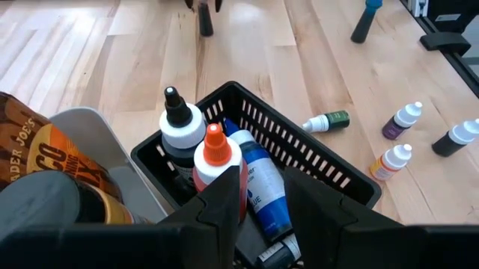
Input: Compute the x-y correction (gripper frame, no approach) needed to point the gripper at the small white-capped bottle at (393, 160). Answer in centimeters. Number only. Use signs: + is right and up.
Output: (11.8, -3.3)
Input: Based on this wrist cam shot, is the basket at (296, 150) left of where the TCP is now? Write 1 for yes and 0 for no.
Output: 0
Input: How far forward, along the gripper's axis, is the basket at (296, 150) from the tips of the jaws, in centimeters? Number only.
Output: 9.5
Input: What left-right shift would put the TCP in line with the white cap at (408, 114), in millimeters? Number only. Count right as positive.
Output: 143
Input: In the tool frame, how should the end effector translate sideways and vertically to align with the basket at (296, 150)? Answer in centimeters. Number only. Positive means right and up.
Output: (3.7, -2.7)
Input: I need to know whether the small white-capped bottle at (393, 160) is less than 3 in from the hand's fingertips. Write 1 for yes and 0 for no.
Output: 0
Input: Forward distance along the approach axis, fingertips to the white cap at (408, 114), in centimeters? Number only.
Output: 11.9
